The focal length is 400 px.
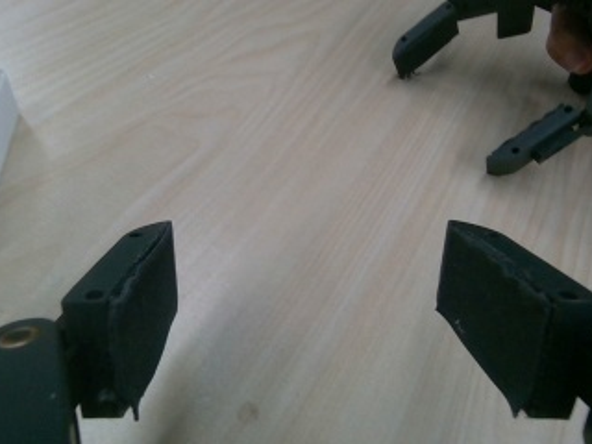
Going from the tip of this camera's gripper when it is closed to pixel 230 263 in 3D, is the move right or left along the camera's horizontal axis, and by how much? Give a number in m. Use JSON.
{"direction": "left", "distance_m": 0.026}

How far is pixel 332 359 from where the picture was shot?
0.455 ft

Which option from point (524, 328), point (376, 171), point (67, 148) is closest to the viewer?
point (524, 328)

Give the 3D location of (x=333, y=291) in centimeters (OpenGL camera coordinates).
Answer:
(1.4, -2.6, -15.4)

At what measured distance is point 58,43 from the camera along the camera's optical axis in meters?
0.195

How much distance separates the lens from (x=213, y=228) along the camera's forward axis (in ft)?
0.514

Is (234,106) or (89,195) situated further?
(234,106)

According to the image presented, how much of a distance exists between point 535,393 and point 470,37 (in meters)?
0.285

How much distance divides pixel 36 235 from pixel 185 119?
0.083 m

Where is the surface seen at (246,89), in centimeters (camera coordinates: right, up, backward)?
(-2.6, 6.9, -20.8)

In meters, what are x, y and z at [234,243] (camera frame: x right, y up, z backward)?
(-0.024, -0.008, -0.155)

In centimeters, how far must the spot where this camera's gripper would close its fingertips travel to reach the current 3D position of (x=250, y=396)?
5.2

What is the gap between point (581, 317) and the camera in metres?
0.067

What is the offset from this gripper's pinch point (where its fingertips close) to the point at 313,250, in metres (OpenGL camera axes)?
(0.005, -0.004, -0.048)

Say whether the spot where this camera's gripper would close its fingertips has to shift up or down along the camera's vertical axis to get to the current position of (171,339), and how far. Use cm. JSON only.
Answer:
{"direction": "down", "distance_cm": 3.1}

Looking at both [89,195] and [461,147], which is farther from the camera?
[461,147]

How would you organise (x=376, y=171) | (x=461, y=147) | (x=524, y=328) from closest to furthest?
(x=524, y=328) → (x=376, y=171) → (x=461, y=147)

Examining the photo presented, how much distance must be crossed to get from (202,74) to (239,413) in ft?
0.535

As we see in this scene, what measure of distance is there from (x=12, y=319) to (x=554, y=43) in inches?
11.05

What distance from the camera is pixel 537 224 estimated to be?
0.200 metres

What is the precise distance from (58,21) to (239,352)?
0.655 feet

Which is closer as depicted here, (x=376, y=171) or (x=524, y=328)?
(x=524, y=328)

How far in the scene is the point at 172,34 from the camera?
0.220 m

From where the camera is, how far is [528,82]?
0.904ft

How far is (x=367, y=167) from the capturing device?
19.6cm

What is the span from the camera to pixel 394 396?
0.449 feet

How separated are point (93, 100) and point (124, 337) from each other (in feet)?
0.492
